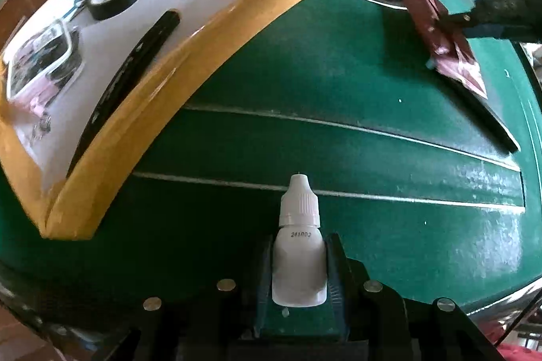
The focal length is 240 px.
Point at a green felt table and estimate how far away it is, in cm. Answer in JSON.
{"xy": [340, 145], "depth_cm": 15.0}
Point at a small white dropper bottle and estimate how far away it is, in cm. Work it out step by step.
Pixel: (298, 257)
Edges: (274, 241), (324, 241)
Apparent size = 324 − 274 = 50 px
True size ≈ 2.3 cm
Depth = focal length × true size / apparent size = 240 × 2.3 / 50 = 11.0 cm
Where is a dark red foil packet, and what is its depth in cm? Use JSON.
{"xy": [463, 70], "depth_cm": 17.1}
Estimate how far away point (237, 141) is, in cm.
13.7
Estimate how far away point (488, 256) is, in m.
0.161
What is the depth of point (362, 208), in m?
0.145
